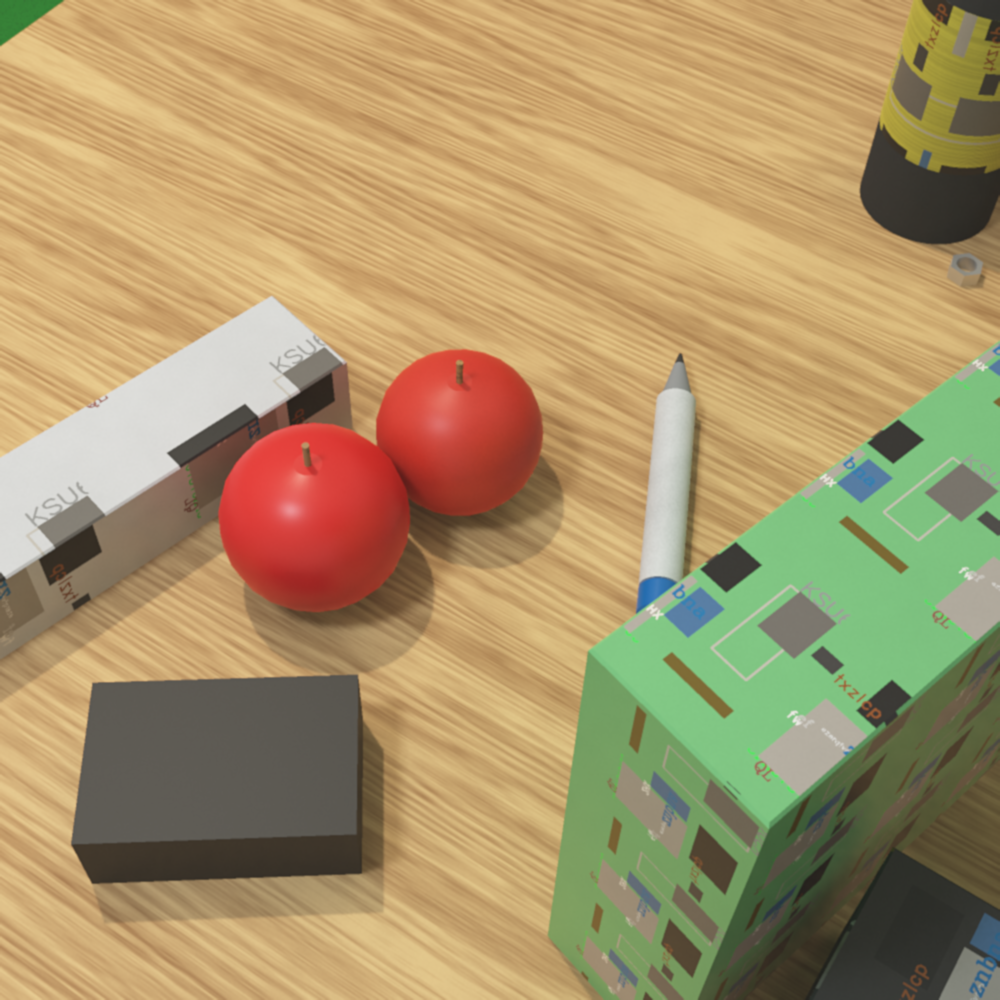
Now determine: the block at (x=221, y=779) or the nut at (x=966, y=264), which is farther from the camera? nut
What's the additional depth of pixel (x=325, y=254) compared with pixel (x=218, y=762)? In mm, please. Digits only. 178
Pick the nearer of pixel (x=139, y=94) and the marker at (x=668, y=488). marker at (x=668, y=488)
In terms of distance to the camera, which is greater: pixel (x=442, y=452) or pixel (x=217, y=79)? pixel (x=217, y=79)
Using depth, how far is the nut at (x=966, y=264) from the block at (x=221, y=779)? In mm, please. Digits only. 392
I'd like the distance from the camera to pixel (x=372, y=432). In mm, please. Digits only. 577
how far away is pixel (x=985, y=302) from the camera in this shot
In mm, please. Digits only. 627
